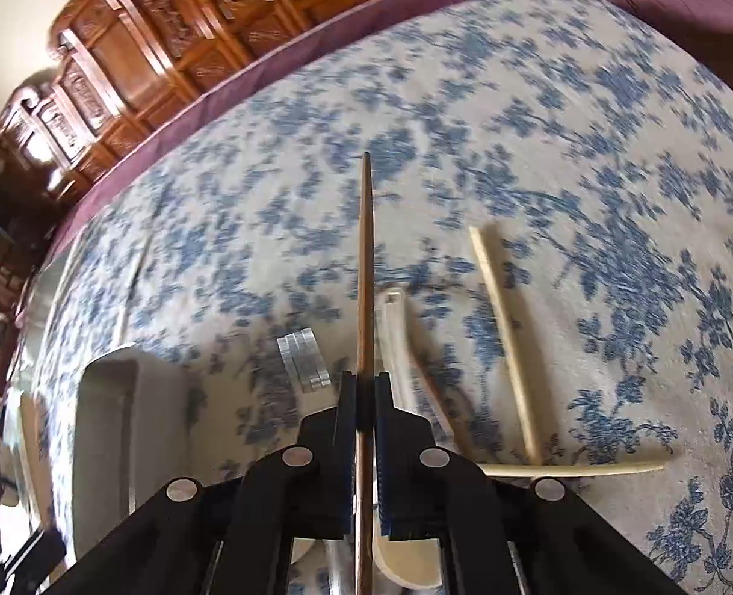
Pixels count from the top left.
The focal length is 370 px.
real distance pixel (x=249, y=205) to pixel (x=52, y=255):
142.2 cm.
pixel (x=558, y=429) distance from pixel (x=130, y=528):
18.2 cm.
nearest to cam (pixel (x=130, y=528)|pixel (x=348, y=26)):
Pixel (x=130, y=528).
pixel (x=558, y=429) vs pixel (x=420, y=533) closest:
Pixel (x=420, y=533).
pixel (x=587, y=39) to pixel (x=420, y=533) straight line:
44.3 cm.
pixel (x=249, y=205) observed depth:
35.4 cm.
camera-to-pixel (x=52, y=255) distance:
112.8 cm.
